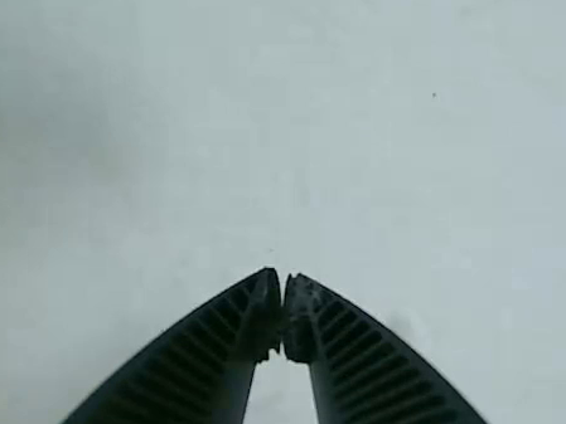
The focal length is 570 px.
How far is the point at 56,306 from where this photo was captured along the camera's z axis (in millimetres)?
192

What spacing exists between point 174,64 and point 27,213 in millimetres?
67

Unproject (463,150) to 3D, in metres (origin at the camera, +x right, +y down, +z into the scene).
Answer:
(0.066, -0.023, 0.207)

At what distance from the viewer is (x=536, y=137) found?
211 mm

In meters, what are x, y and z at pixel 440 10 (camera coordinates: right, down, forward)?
(0.054, -0.069, 0.197)

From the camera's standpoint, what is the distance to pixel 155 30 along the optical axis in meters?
0.18

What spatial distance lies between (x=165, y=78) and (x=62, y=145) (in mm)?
39

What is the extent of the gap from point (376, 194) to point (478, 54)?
0.06 meters

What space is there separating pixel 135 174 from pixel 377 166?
0.08 m

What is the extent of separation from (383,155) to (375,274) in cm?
4.4

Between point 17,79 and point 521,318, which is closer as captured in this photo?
point 17,79

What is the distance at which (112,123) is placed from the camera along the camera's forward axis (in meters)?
0.18

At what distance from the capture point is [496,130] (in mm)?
208

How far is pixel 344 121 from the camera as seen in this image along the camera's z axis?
0.20 m

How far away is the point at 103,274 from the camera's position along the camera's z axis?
19.3 cm

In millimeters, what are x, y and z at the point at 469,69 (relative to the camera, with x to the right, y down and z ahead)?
(66, -51, 202)

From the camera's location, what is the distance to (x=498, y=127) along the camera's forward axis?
208 millimetres

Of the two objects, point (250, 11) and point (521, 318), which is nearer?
point (250, 11)

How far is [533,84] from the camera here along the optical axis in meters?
0.21
